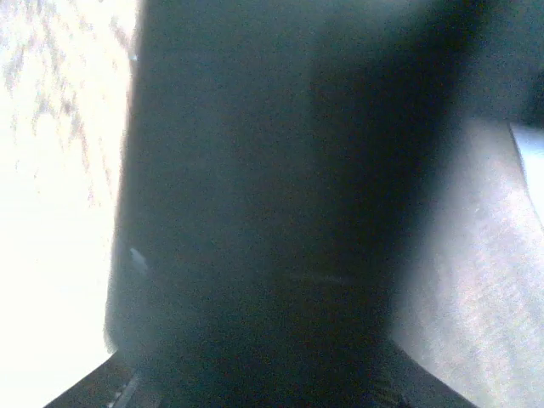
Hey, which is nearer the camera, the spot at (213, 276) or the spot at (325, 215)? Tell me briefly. The spot at (213, 276) sits closer.
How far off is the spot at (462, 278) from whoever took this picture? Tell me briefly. Depth: 0.268 m.
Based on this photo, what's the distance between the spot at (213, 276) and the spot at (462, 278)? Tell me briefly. Estimated: 0.208 m.
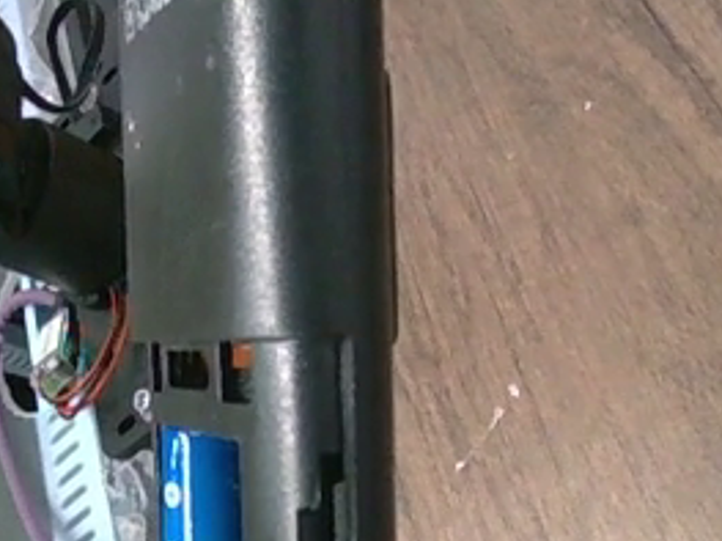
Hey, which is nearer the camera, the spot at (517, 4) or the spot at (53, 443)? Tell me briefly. The spot at (517, 4) sits closer.
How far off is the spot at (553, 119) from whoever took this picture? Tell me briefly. Depth: 0.354 m.
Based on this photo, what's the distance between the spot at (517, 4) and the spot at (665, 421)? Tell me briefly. Estimated: 0.158 m.
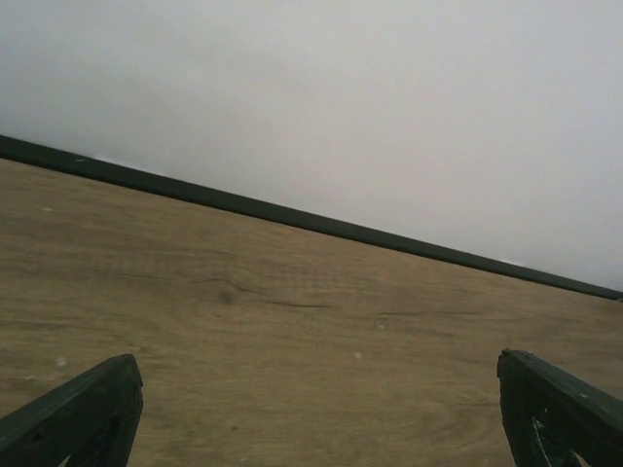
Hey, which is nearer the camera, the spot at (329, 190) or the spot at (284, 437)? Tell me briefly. The spot at (284, 437) sits closer.
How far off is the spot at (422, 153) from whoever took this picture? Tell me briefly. Depth: 0.386 m.
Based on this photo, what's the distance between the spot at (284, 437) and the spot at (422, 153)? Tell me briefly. Estimated: 0.287 m.
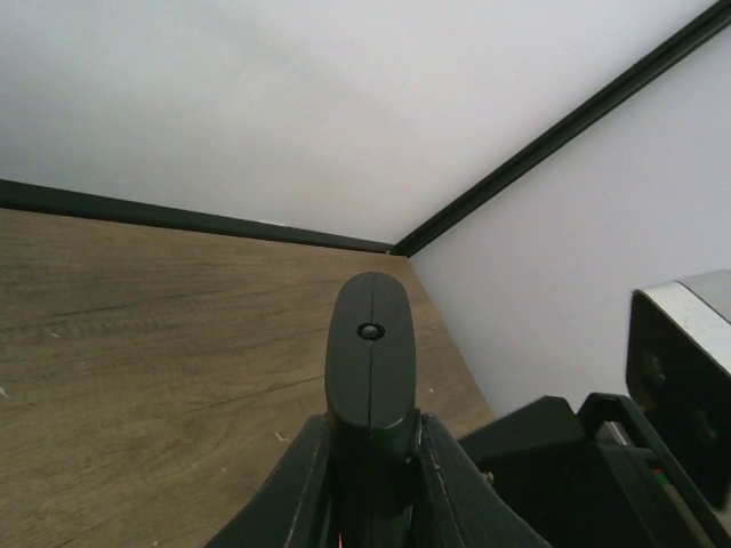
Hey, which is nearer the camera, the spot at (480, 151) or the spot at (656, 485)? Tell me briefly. The spot at (656, 485) sits closer.
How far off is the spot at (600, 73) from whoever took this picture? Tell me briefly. Depth: 0.631 m.
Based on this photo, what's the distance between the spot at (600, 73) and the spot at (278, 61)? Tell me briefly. Estimated: 0.501 m.
